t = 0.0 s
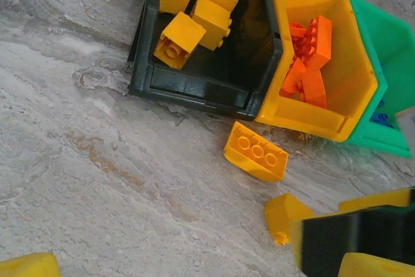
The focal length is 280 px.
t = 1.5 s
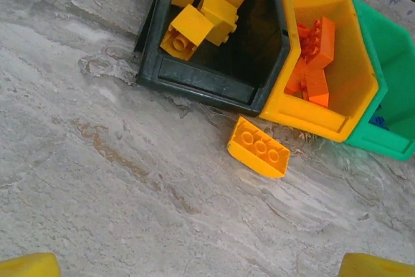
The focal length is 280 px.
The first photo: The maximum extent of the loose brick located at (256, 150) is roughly 6.5 cm.
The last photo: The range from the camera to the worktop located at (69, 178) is 20.2 cm.
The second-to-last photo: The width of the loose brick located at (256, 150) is 3.7 cm.
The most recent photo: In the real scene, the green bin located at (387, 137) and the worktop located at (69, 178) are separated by 35.3 cm, point to point.
